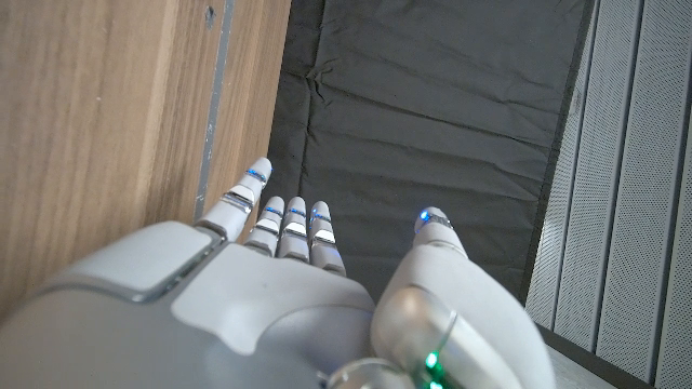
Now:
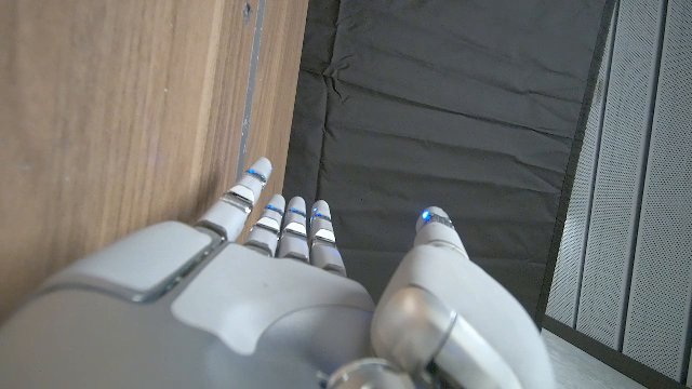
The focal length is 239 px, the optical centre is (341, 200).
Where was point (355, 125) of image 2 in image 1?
[338, 130]
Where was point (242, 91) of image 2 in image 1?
[206, 96]
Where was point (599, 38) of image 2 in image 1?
[575, 52]
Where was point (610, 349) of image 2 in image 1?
[584, 351]
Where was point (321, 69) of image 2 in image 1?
[304, 72]
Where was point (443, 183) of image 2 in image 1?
[425, 189]
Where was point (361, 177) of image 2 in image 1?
[344, 182]
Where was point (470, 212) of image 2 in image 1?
[452, 218]
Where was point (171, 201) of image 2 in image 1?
[110, 215]
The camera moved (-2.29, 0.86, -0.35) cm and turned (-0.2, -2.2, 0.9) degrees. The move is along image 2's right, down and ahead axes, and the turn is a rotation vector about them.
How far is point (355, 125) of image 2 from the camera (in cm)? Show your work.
Same point in image 1: (338, 130)
Lens distortion: small
With the camera's turn undone = (338, 130) rotated by (0.2, 2.2, -0.9) degrees = (346, 129)
Shift in x = 346 - 355 = -9 px, too small to triangulate
Estimated depth ≈ 62.1 cm
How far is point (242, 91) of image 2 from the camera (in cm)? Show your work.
Same point in image 1: (206, 96)
Lens distortion: small, but non-square pixels can throw off triangulation
Estimated depth ≈ 22.3 cm
